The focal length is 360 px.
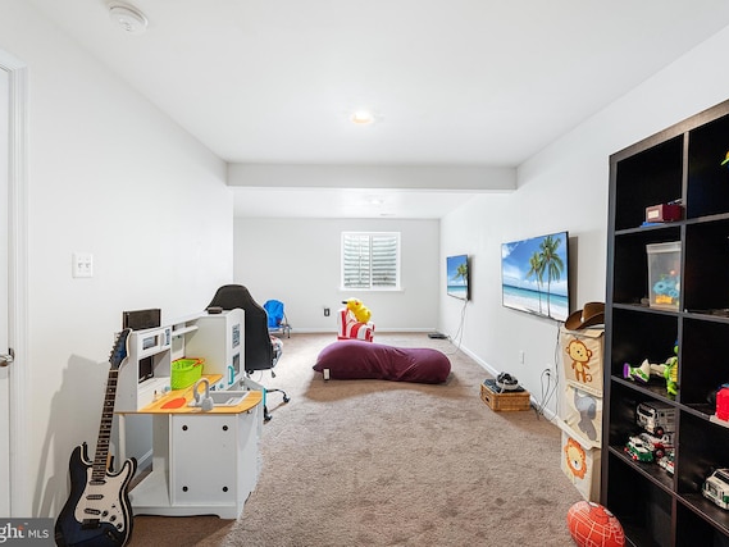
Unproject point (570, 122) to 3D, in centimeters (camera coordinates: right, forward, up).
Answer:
(149, 258, 109)

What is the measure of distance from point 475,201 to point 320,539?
4.45 metres

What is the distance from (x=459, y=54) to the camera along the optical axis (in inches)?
70.0

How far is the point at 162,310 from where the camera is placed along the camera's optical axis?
255cm

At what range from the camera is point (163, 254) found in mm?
2544

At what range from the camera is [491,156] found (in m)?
3.42

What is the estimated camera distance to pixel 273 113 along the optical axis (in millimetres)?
2507

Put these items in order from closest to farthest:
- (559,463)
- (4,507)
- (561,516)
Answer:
(4,507), (561,516), (559,463)

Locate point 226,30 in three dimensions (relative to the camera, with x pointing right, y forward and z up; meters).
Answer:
(-0.61, 1.64, 1.08)

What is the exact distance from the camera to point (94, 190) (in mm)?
1908

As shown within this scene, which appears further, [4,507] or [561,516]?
[561,516]

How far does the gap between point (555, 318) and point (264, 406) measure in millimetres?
2564

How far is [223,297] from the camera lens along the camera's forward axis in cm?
300

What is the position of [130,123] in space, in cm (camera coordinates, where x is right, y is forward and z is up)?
(-138, 219, 89)

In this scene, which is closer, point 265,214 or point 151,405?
point 151,405

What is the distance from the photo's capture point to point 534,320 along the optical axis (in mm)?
3304

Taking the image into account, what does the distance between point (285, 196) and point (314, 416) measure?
3106 mm

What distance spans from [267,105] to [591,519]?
2.88 metres

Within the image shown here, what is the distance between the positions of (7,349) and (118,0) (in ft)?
4.77

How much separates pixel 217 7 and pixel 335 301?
6.19m

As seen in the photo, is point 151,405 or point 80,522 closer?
point 80,522

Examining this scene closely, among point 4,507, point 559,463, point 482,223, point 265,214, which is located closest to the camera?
point 4,507

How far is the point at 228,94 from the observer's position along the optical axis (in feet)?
7.41
